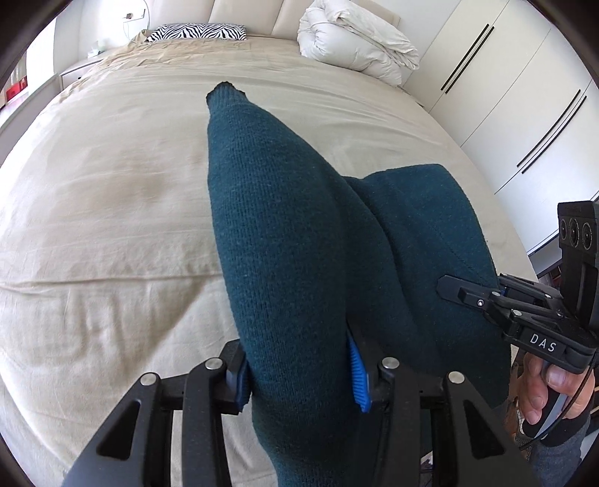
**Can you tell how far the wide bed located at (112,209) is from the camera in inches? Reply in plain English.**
The wide bed located at (112,209) sits 7.8 inches from the camera.

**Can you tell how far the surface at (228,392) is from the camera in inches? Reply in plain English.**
The surface at (228,392) sits 2.5 inches from the camera.

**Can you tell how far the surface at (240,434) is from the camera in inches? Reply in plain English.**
The surface at (240,434) sits 5.7 inches from the camera.

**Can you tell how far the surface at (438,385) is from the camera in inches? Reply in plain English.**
The surface at (438,385) sits 2.4 inches from the camera.

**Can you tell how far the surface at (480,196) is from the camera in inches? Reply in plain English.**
The surface at (480,196) sits 24.5 inches from the camera.

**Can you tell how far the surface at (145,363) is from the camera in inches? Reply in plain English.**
The surface at (145,363) sits 5.9 inches from the camera.

